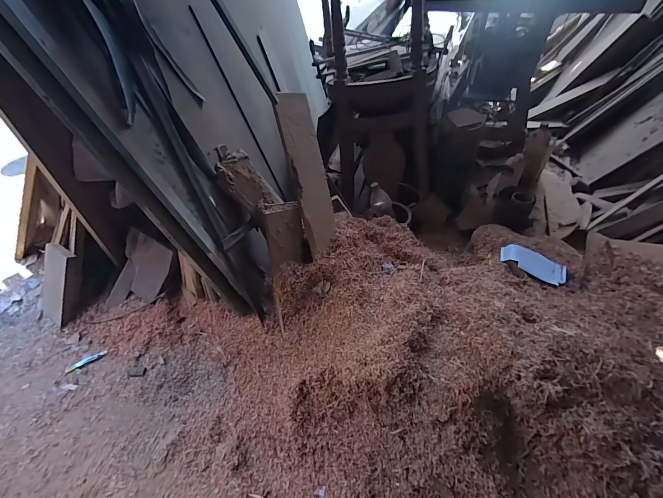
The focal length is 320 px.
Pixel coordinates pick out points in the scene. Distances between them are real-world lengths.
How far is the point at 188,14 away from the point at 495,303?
1.175 meters

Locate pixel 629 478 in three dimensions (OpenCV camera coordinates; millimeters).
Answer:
(665, 513, 711)

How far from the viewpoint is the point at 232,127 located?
1.028 metres

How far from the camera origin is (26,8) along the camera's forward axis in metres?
0.501

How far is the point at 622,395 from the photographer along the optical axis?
0.760 meters

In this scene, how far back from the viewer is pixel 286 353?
1.061 m

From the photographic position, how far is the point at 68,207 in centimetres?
119.5

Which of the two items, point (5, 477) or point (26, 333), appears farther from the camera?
point (26, 333)

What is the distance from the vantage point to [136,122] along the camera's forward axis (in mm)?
675

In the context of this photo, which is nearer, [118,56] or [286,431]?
[118,56]

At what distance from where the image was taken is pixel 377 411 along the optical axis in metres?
0.844

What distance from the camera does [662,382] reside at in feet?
2.665

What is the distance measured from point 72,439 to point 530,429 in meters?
1.433

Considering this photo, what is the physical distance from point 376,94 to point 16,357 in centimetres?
185.6

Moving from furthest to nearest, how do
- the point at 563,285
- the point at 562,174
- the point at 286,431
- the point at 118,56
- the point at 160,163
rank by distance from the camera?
the point at 562,174
the point at 563,285
the point at 286,431
the point at 160,163
the point at 118,56

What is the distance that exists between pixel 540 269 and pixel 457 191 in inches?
22.97

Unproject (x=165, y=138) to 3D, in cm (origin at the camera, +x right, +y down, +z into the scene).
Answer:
(-39.2, -26.1, 75.1)

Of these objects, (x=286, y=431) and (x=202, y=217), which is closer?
(x=202, y=217)

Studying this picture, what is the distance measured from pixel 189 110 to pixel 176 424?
3.326 ft

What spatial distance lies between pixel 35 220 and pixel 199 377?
1.147 m

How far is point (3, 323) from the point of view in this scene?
1.425 metres

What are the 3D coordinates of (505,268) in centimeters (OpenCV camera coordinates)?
(59.3, 6.6, 108.4)

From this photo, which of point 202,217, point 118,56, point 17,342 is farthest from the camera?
point 17,342
